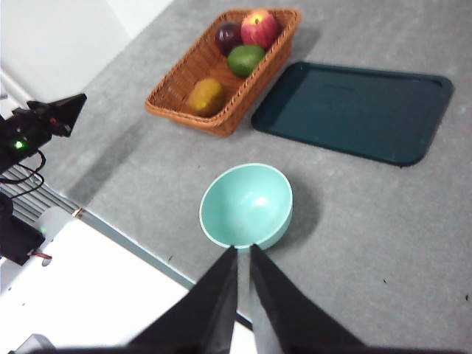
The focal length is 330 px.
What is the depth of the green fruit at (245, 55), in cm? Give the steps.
True span ≈ 5.9 cm
Edges: (233, 71), (254, 44)
Apparent span = √((254 − 233)² + (71 − 44)²) = 34 px
Distance from the camera = focal length × true span ÷ apparent span = 330 × 5.9 ÷ 34 = 57.3 cm
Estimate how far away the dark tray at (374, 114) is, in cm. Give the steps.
True span ≈ 26.8 cm
Edges: (274, 85), (437, 125)
Apparent span = √((437 − 274)² + (125 − 85)²) = 168 px
Distance from the camera = focal length × true span ÷ apparent span = 330 × 26.8 ÷ 168 = 52.6 cm
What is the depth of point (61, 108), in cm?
53.4
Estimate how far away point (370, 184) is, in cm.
42.6
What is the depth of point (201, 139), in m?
0.586
